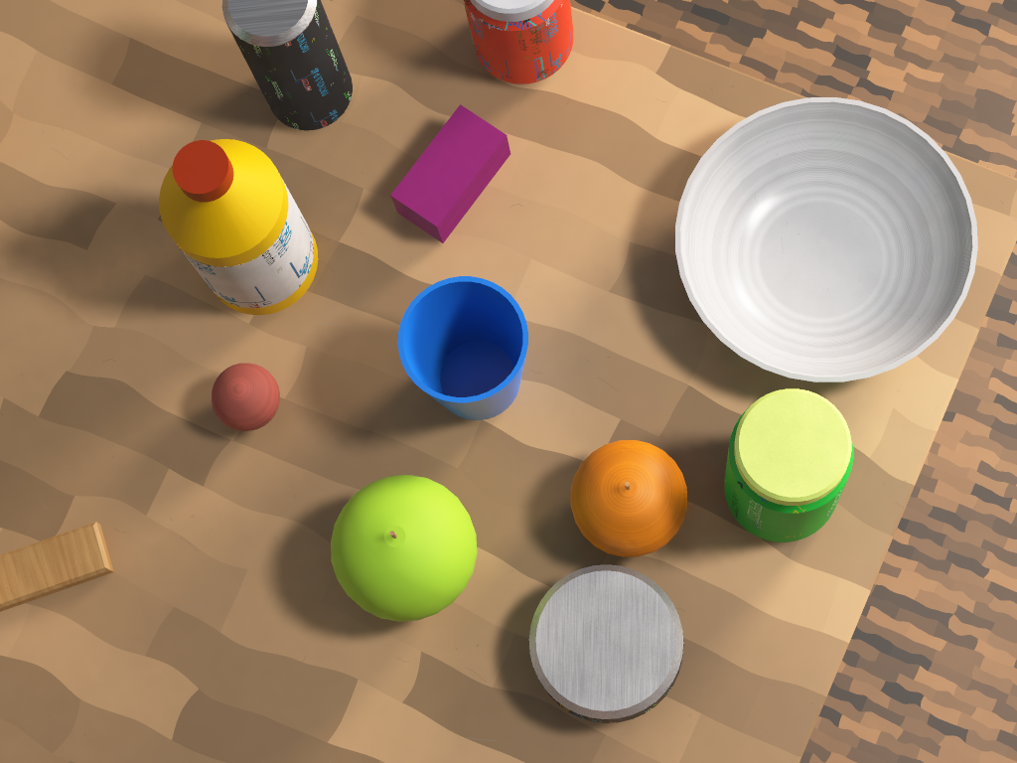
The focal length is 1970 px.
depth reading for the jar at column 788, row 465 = 101.4cm
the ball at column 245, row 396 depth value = 112.8cm
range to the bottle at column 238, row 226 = 106.2cm
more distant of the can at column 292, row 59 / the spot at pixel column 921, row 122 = The spot at pixel column 921, row 122
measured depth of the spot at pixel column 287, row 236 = 110.4cm
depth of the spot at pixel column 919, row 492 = 203.3cm
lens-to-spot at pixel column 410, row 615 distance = 108.1cm
